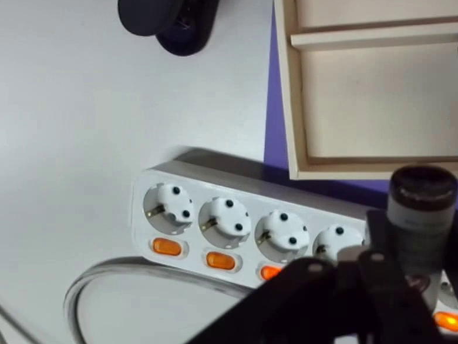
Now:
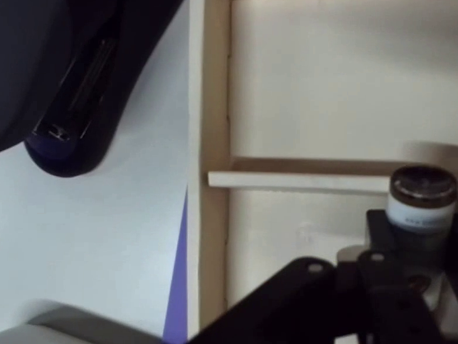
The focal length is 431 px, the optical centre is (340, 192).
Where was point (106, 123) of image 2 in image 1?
[210, 13]
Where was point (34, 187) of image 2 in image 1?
[163, 66]
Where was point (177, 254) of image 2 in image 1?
[268, 103]
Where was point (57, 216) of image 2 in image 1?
[182, 85]
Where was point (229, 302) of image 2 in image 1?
[307, 130]
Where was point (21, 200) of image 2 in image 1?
[155, 76]
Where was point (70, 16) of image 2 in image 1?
out of view
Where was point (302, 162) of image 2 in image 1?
[348, 26]
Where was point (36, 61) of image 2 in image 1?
out of view
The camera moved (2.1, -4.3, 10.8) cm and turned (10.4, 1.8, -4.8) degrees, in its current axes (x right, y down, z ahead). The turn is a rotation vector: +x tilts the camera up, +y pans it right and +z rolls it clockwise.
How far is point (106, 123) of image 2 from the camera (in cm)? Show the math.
In image 1: (210, 13)
Lens distortion: small
Without the rotation = (210, 13) rotated by (-10.4, -1.8, 4.8) degrees = (215, 88)
Disparity in x = 215 - 106 = 109 px
Pixels from centre = 215 - 340 = -125 px
Depth = (focal length * move right - pixels from centre * move ahead) / disparity = (431 * 2.1 - (-125) * 10.8) / 109 = (905.1 - (-1350)) / 109 = 2255.1 / 109 = 20.7 cm
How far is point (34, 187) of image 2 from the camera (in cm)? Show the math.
In image 1: (163, 66)
Lens distortion: small
Without the rotation = (163, 66) rotated by (-10.4, -1.8, 4.8) degrees = (162, 132)
Disparity in x = 162 - 34 = 128 px
Pixels from centre = 162 - 340 = -178 px
Depth = (focal length * move right - pixels from centre * move ahead) / disparity = (431 * 2.1 - (-178) * 10.8) / 128 = (905.1 - (-1922.4)) / 128 = 2827.5 / 128 = 22.1 cm
